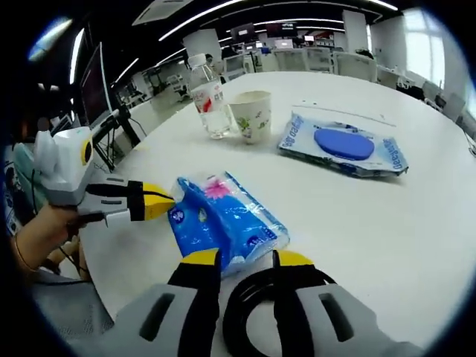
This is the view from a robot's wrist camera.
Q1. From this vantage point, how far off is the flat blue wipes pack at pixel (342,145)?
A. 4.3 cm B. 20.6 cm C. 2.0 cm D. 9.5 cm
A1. B.

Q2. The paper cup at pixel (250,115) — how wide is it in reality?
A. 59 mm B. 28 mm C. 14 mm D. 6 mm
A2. A.

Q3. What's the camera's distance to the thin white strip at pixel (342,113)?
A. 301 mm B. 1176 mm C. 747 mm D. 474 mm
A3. A.

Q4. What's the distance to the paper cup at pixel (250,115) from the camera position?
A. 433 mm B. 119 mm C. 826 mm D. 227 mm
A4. D.

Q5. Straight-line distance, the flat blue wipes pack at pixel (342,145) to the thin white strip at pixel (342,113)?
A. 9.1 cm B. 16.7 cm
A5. B.

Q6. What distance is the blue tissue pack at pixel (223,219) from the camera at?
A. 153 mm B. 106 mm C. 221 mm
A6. A.

